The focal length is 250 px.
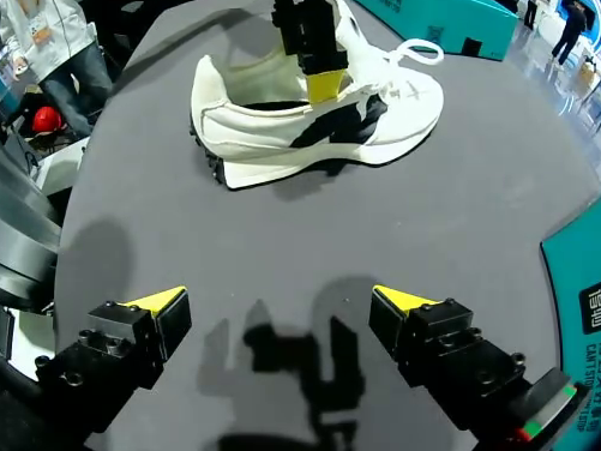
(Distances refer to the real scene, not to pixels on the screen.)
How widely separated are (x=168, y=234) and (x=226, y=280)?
0.08 meters

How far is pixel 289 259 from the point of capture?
8.86 inches

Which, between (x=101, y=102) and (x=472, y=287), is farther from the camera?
(x=101, y=102)

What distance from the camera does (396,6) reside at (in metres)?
0.35

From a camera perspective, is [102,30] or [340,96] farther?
[102,30]

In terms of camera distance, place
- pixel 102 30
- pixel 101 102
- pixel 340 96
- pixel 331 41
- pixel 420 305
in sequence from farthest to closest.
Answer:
pixel 102 30 → pixel 101 102 → pixel 340 96 → pixel 331 41 → pixel 420 305

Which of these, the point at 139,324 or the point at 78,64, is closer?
the point at 139,324

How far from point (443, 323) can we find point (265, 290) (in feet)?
0.55

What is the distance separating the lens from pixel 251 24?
430 mm

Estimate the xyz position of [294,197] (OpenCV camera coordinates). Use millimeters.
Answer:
(-6, -28, 250)

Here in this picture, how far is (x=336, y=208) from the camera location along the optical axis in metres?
0.24

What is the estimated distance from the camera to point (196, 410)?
16.8 centimetres

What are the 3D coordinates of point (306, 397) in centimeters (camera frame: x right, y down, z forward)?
(0.8, 14.3, 17.6)

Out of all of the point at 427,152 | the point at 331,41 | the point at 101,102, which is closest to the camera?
the point at 331,41

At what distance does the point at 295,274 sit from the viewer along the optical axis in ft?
0.72

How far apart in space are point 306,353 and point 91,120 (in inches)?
56.13

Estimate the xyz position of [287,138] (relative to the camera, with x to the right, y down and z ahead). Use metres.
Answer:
(-0.011, -0.074, 0.207)

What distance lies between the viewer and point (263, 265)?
223 millimetres

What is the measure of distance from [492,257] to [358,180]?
6.85 inches

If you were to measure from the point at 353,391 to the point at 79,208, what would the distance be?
390mm

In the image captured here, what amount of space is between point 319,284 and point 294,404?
0.11 meters

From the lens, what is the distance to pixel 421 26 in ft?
1.05

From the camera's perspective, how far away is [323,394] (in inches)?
6.97
